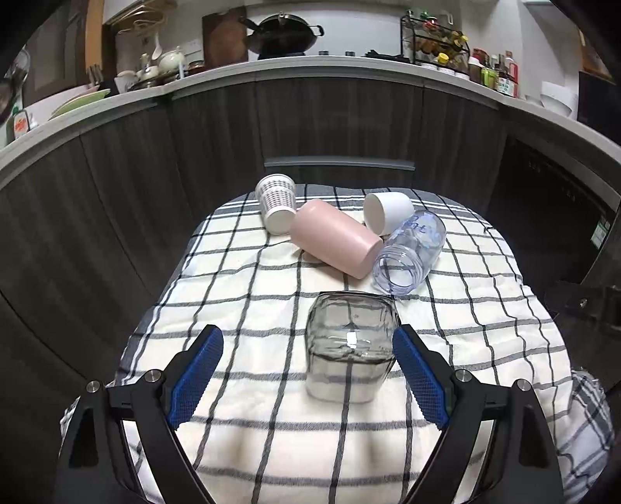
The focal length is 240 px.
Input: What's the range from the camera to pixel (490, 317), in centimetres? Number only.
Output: 23.9
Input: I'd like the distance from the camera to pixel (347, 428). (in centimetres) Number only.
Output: 16.8
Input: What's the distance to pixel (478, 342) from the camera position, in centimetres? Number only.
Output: 21.7
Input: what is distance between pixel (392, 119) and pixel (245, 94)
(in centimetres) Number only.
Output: 53.9
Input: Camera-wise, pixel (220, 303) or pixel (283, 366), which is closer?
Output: pixel (283, 366)
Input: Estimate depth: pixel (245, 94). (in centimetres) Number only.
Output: 67.3
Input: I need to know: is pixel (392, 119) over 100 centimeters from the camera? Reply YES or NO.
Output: NO.
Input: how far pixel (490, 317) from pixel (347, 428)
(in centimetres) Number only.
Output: 22.8
